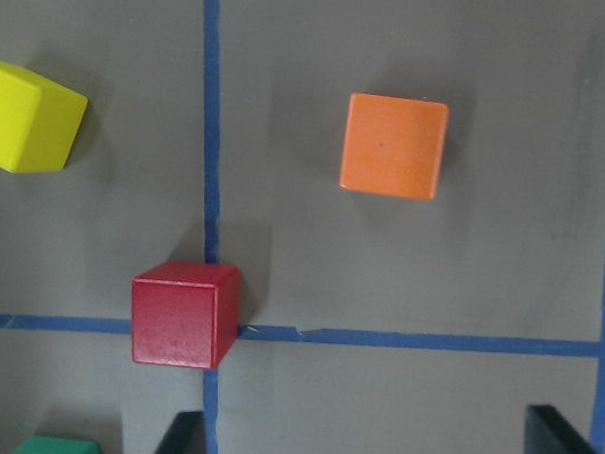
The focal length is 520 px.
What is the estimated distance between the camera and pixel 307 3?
307 mm

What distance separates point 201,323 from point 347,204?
110 millimetres

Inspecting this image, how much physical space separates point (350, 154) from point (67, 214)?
194 millimetres

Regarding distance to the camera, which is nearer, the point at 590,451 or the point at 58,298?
the point at 590,451

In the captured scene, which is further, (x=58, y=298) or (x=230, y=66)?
(x=58, y=298)

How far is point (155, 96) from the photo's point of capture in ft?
1.067

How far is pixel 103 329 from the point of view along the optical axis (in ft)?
1.151

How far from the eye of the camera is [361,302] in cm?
32.5

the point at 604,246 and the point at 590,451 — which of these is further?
the point at 604,246

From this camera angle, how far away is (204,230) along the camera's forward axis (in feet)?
1.093

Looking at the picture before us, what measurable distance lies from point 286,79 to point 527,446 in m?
0.240

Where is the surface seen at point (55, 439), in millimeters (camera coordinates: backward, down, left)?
(-361, 144, 167)

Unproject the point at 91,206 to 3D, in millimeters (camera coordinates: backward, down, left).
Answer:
(-340, -13, 134)

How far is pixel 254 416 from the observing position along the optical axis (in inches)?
13.57

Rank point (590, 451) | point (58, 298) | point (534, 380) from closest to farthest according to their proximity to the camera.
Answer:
point (590, 451) < point (534, 380) < point (58, 298)

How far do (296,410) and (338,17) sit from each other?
0.246m

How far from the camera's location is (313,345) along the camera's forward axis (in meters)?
0.333

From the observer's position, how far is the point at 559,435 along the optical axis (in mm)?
122

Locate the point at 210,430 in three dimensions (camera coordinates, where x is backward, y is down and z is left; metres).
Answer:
(-0.350, 0.135, 0.061)

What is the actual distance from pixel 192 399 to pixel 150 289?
99 millimetres

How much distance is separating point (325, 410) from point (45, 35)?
29.4cm

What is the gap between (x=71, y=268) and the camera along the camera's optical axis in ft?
1.141

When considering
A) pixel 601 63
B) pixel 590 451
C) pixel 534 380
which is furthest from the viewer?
pixel 534 380
